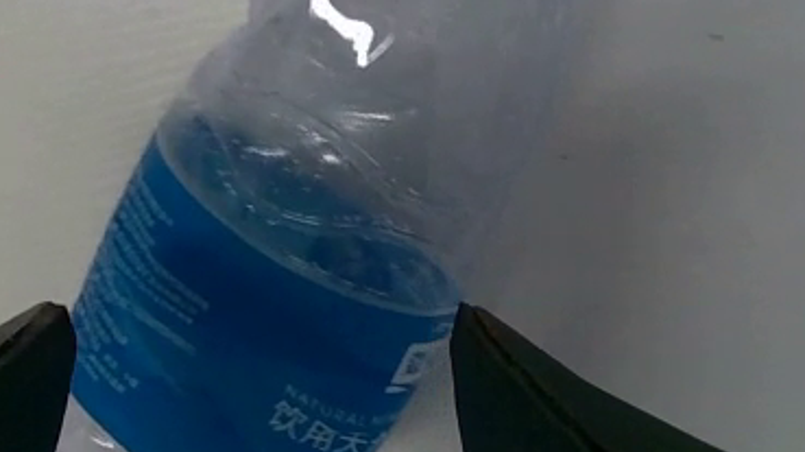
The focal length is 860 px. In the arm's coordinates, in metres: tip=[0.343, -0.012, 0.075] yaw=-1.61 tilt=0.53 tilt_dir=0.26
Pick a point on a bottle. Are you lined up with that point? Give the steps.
Bottle: at (289, 260)
Going straight down, the gripper lands at: (278, 287)
Error right in the picture ≈ 0.002 m
Error up in the picture ≈ 0.004 m
Picture right, in the arm's axes = (cos(yaw), sin(yaw)) = (cos(-1.61), sin(-1.61)) = (-0.039, -0.999)
Picture up, in the arm's axes = (-sin(yaw), cos(yaw)) = (0.999, -0.039)
Move = error right · picture right + error up · picture up = 0.002 · (-0.039, -0.999) + 0.004 · (0.999, -0.039) = (0.004, -0.002) m
Goal = tip + move = (0.343, -0.012) + (0.004, -0.002) = (0.347, -0.014) m
Distance to move = √(0.004² + (-0.002)²) = 0.004 m
Lined up (within 0.02 m)? 0.004 < 0.02, so yes
